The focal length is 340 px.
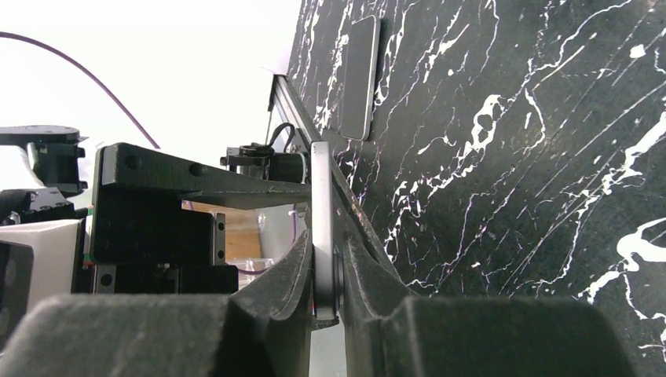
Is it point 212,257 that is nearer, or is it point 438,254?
point 212,257

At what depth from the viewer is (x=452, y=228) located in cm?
29.1

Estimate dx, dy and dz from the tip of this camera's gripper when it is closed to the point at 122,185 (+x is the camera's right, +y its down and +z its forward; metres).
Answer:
(-0.105, -0.023, 0.021)

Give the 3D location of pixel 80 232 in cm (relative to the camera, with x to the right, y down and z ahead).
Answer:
(-12.7, 2.1, 16.9)

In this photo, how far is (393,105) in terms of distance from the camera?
37.5cm

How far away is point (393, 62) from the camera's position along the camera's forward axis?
1.232 feet

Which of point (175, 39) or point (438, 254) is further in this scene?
point (175, 39)

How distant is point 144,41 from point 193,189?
64.7cm

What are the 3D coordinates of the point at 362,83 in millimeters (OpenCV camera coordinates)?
(36, -134, 418)

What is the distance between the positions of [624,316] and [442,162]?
16.6cm

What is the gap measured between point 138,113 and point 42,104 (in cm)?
17.2

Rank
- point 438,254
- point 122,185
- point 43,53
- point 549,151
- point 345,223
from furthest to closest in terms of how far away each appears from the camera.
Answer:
point 43,53, point 345,223, point 438,254, point 549,151, point 122,185

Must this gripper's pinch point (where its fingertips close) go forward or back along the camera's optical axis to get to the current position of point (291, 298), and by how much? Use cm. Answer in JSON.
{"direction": "back", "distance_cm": 7.4}

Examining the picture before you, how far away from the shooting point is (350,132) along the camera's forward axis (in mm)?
450

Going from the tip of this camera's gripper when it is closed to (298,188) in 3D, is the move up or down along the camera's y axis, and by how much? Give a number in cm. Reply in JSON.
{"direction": "up", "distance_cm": 2.2}

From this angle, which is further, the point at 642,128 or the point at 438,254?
the point at 438,254

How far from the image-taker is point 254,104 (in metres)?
0.841

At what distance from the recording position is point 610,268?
18.3 centimetres

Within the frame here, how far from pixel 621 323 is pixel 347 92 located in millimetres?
373

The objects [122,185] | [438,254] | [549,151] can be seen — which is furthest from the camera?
[438,254]

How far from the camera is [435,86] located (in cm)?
31.3

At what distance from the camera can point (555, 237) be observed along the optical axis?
210 mm

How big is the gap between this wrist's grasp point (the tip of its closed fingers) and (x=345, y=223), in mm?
336

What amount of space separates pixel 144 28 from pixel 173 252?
0.644 metres

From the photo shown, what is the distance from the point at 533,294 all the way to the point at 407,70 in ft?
0.785

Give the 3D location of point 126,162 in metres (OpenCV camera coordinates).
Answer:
(-0.105, -0.015, 0.171)

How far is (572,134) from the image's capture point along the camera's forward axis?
20.2 cm
